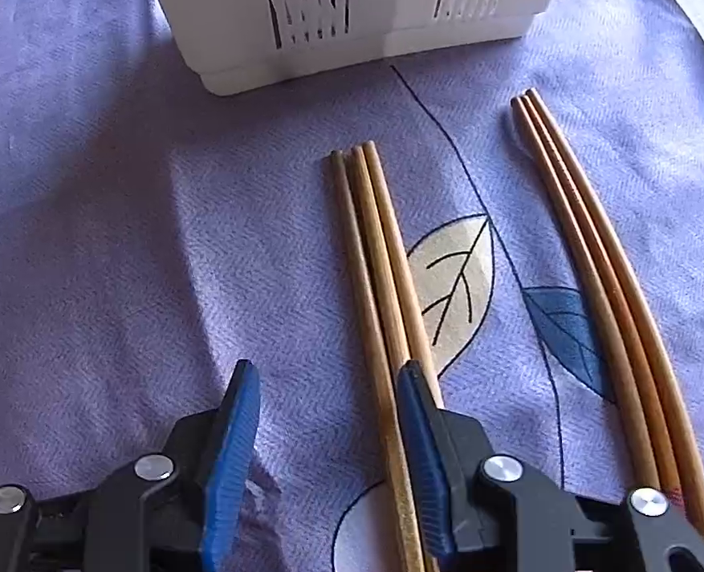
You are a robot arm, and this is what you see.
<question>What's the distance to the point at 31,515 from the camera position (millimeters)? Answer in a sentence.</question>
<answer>The distance between the lens and the point at 31,515 is 63 millimeters.</answer>
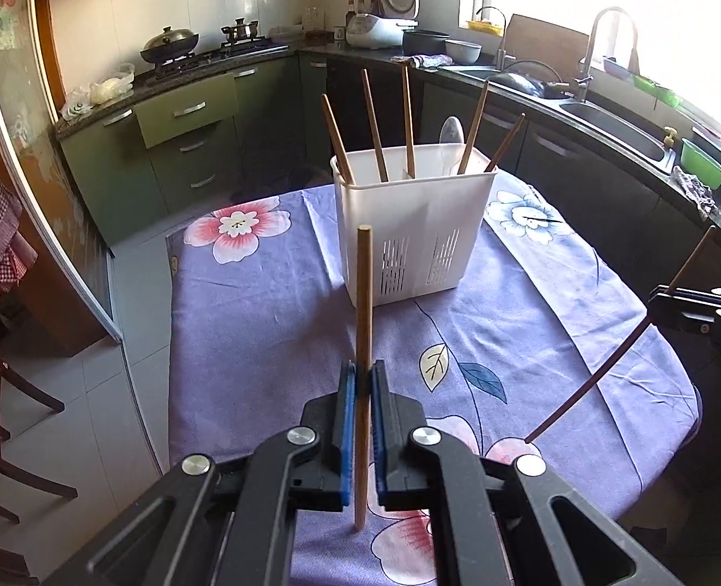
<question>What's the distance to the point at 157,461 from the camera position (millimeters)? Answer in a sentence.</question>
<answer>The distance between the lens and the point at 157,461 is 859 millimeters.</answer>
